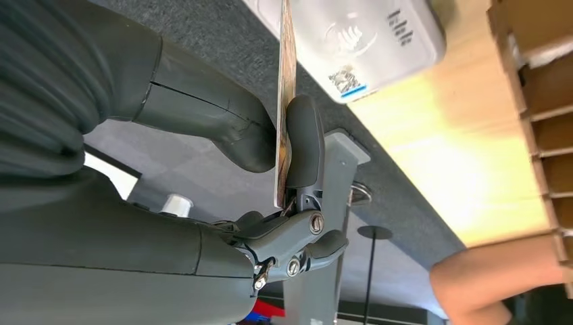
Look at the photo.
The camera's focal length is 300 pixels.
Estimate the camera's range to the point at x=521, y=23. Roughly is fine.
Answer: 13 centimetres
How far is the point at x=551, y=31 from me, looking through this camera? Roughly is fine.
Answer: 12 centimetres
